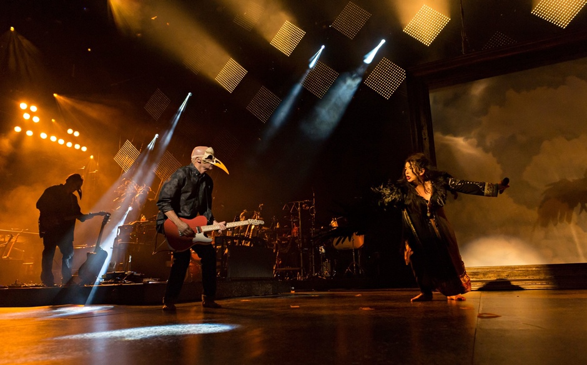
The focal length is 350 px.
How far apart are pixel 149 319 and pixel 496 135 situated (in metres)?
5.29

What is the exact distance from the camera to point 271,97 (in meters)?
10.1

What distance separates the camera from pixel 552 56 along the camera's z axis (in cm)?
516

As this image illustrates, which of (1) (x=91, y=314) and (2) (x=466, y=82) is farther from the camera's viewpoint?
(2) (x=466, y=82)

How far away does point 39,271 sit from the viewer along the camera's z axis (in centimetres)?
996

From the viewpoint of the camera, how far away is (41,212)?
19.4ft

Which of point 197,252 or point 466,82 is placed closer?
point 197,252

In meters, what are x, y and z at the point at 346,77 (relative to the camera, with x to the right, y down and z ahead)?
(1.36, -2.68, 8.86)

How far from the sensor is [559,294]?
3.93 metres

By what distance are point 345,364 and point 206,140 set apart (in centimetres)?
1133

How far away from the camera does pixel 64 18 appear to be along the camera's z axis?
8.27 metres

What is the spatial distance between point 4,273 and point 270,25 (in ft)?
29.7

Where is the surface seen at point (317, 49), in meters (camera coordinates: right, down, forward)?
(0.61, -3.41, 8.91)

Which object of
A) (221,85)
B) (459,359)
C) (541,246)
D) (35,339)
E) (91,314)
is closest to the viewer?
(459,359)

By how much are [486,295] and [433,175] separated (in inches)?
68.7

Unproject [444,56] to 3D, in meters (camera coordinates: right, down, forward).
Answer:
(2.91, -2.43, 6.72)

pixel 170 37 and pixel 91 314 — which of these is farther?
pixel 170 37

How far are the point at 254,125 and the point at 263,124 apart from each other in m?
0.33

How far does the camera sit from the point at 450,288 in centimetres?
346

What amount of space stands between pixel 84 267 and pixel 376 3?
304 inches

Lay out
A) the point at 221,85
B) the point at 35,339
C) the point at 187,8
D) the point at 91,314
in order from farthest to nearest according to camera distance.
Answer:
the point at 221,85, the point at 187,8, the point at 91,314, the point at 35,339

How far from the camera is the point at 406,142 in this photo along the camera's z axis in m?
7.62

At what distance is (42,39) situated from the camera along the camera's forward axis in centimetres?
888
